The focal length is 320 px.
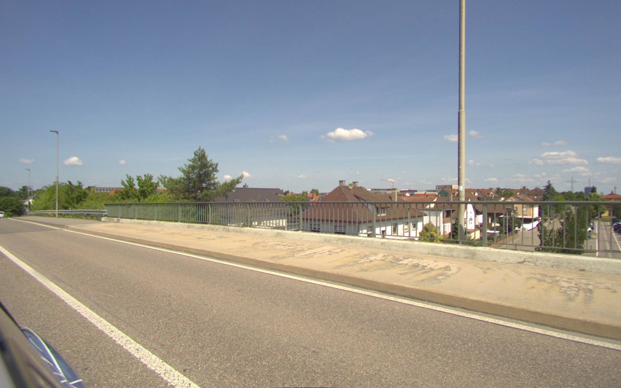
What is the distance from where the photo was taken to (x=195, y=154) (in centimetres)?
1945

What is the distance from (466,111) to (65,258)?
1036cm

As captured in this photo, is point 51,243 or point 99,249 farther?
point 51,243

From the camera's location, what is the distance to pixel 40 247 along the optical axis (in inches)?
414

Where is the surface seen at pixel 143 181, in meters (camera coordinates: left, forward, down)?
(17.60, 34.91, -1.23)

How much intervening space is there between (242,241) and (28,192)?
219 feet

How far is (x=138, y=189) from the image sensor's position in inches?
1246

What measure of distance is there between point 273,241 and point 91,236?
9.27 m

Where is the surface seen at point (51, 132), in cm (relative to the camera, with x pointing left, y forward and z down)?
(2384, 3027, -552)

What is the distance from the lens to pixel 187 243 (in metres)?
9.60

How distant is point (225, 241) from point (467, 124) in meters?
7.21

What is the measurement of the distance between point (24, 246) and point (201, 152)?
33.0 feet

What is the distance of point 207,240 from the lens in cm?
1023

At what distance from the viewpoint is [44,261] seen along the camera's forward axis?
7955 mm

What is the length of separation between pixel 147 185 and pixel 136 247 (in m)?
26.2

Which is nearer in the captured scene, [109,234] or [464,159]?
[464,159]

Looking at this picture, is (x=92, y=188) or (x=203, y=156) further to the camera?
(x=92, y=188)

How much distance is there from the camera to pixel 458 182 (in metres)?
6.96

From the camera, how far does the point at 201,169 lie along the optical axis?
21.0 metres

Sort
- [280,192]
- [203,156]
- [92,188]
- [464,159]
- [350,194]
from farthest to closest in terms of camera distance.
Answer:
[280,192], [92,188], [350,194], [203,156], [464,159]

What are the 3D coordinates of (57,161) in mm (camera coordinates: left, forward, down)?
(23627, 30728, -2896)

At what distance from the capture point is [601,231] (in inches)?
205

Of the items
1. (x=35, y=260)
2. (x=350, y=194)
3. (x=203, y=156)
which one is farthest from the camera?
(x=350, y=194)
